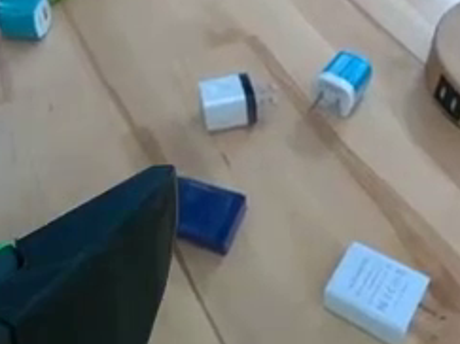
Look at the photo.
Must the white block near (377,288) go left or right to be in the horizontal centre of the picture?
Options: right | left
left
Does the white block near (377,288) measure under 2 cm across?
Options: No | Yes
No
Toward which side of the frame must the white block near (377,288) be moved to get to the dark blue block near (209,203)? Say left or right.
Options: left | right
left
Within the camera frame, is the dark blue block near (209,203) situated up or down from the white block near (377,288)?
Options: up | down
up
